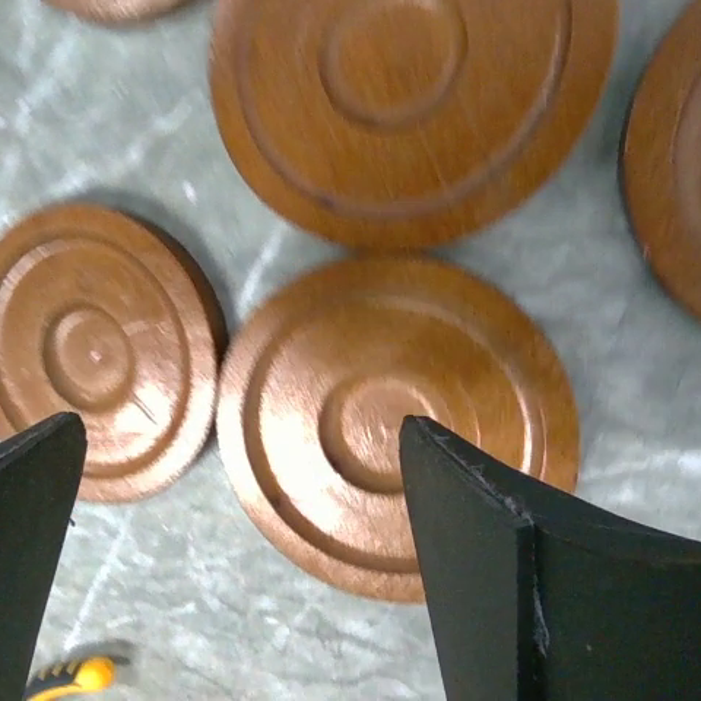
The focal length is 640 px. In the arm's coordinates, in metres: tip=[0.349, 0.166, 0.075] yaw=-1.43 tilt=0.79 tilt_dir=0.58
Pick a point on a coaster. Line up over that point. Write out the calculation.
Coaster: at (389, 339)
Spot straight below the gripper: (317, 379)
Error right in the image ≈ 0.022 m
Error up in the image ≈ 0.014 m
Image right, in the arm's axes = (cos(yaw), sin(yaw)) = (cos(-1.43), sin(-1.43)) = (0.140, -0.990)
Image up, in the arm's axes = (-sin(yaw), cos(yaw)) = (0.990, 0.140)
Move = error right · image right + error up · image up = 0.022 · (0.140, -0.990) + 0.014 · (0.990, 0.140) = (0.017, -0.020) m
New position = tip + move = (0.349, 0.166) + (0.017, -0.020) = (0.366, 0.146) m
Distance to move = √(0.017² + (-0.020)²) = 0.026 m
Lined up to begin with (within 0.02 m)? 0.026 ≥ 0.02, so no
